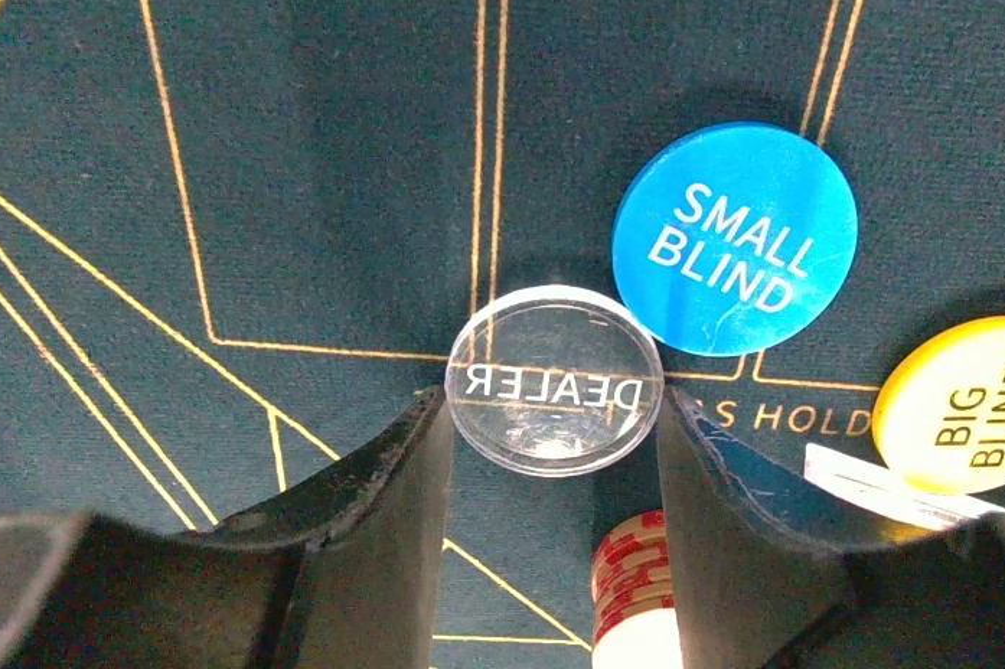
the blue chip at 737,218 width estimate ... 49 mm
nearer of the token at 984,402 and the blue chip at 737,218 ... The blue chip
